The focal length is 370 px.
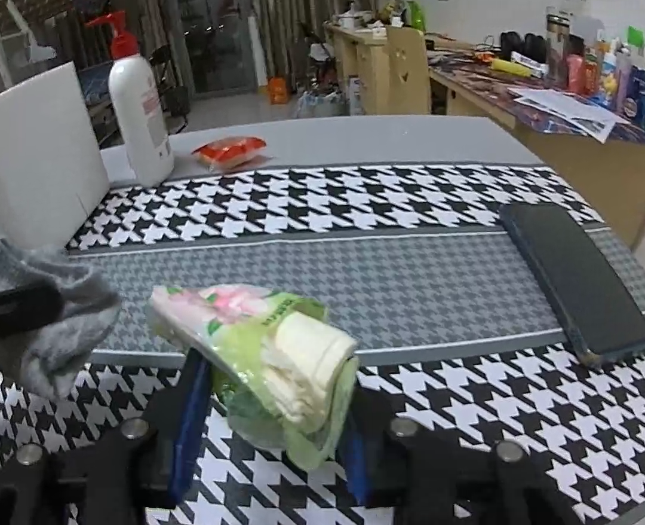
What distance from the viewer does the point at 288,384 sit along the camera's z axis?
89 millimetres

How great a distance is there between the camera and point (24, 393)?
0.16 meters

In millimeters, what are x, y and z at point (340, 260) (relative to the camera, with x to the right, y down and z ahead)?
(13, -1, 257)

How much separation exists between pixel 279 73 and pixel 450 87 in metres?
3.04

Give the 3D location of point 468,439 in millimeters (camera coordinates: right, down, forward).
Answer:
(73, 83, 152)

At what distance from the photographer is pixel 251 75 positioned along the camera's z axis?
3.51 m

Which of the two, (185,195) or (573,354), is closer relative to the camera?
(573,354)

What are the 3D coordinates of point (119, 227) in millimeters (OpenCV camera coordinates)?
(-189, -33, 305)

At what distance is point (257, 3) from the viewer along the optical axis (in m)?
2.89

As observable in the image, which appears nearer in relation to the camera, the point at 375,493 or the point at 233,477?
the point at 375,493

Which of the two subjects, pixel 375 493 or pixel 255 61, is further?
pixel 255 61

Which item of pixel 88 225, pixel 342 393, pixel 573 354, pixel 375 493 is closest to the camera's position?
pixel 375 493

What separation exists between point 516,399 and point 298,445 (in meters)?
0.14

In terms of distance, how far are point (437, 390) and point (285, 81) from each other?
3660 mm

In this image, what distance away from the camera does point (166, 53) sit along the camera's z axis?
7.704 feet

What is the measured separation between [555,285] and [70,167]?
1.387 ft

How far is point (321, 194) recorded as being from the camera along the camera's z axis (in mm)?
330

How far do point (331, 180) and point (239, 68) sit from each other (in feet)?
12.43

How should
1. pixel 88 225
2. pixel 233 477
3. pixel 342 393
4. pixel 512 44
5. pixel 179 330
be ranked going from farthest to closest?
pixel 512 44 → pixel 88 225 → pixel 233 477 → pixel 179 330 → pixel 342 393

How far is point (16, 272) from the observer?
11.8 centimetres

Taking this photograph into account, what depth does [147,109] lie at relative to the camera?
32.0 centimetres

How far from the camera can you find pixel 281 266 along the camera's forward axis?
0.25 meters

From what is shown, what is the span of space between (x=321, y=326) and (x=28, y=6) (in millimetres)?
3106
